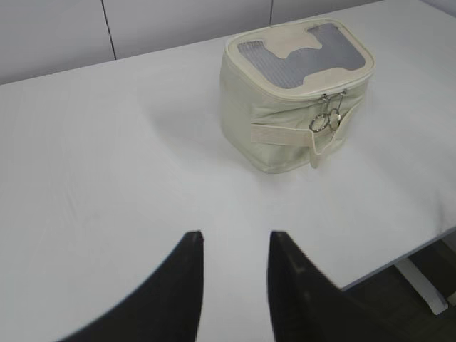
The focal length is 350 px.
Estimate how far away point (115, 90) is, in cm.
60.0
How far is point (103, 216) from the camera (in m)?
0.420
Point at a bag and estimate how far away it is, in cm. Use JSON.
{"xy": [293, 78], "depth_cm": 40.1}
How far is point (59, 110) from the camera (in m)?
0.559
